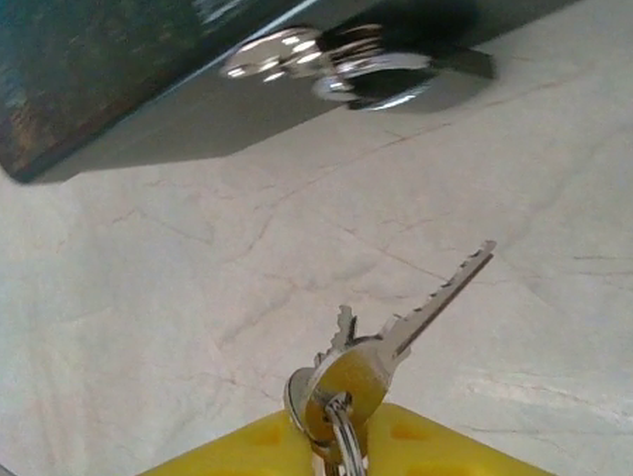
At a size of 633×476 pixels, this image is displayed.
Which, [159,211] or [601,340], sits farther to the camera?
[159,211]

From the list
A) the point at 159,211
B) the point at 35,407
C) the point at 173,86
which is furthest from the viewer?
the point at 35,407

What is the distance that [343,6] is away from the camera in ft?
0.312

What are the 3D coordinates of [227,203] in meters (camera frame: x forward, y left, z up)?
(0.243, 0.039, 0.015)

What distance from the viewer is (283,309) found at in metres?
0.232

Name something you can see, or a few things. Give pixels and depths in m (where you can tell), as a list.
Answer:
- single padlock (380,76): 0.131 m
- long key (422,313)

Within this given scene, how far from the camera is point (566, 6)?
0.139 meters

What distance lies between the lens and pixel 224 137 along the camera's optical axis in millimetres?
190

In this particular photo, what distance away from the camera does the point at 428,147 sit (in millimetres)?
174

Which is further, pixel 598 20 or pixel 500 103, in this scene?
pixel 500 103

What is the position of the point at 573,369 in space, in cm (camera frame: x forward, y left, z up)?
(15.7, -7.4, -3.8)

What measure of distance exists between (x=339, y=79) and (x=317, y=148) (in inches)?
3.22

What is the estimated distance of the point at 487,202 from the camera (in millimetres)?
165

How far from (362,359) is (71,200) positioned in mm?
296

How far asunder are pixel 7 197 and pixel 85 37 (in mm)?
313

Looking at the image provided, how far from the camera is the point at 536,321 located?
6.38 inches

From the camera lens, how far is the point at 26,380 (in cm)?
44.2

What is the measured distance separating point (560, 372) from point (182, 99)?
129mm
